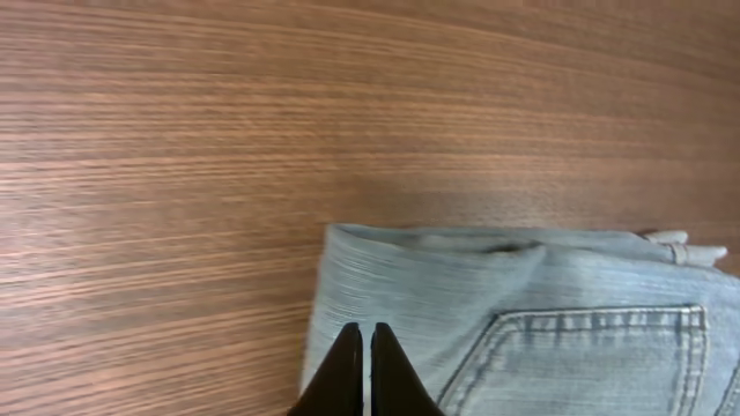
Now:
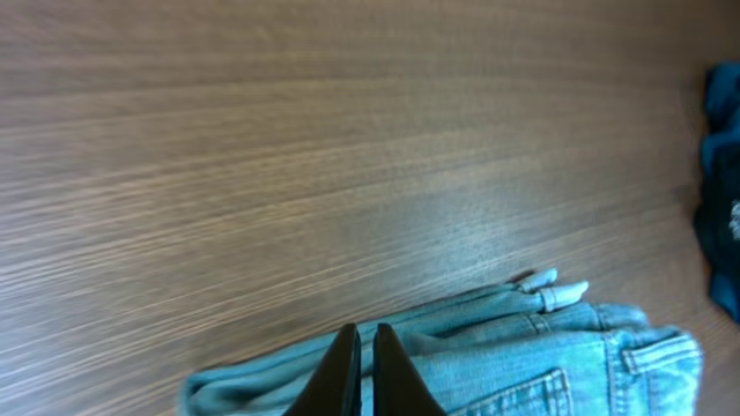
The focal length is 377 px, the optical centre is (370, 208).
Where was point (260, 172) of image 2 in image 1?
[417, 116]
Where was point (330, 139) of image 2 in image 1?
[488, 97]
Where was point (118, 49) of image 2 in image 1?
out of view
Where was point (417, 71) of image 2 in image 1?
[586, 43]
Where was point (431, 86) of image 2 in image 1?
[597, 62]
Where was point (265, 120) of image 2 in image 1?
[431, 63]
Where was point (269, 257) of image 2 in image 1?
[411, 205]
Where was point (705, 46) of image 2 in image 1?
out of view
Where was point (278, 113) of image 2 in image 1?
[444, 58]
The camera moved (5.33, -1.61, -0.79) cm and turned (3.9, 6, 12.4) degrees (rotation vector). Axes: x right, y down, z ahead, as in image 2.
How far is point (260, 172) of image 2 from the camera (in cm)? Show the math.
Same point in image 1: (417, 116)
Lens distortion: small
Without the rotation = (417, 116) rotated by (-3.9, -6, -12.4) degrees = (360, 139)
Disparity in x = 360 - 260 = 100 px
Pixels from centre = 360 - 370 = -10 px
Depth = (focal length * move right - pixels from centre * move ahead) / disparity = (377 * 5.33 - (-10) * (-0.79)) / 100 = (2009.41 - 7.9) / 100 = 2001.51 / 100 = 20.0 cm
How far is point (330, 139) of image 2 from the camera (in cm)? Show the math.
Same point in image 1: (488, 97)
Lens distortion: small
Without the rotation = (488, 97) rotated by (-3.9, -6, -12.4) degrees = (422, 109)
Disparity in x = 422 - 330 = 92 px
Pixels from centre = 422 - 370 = 52 px
Depth = (focal length * move right - pixels from centre * move ahead) / disparity = (377 * 5.33 - 52 * (-0.79)) / 92 = (2009.41 - (-41.08)) / 92 = 2050.49 / 92 = 22.3 cm
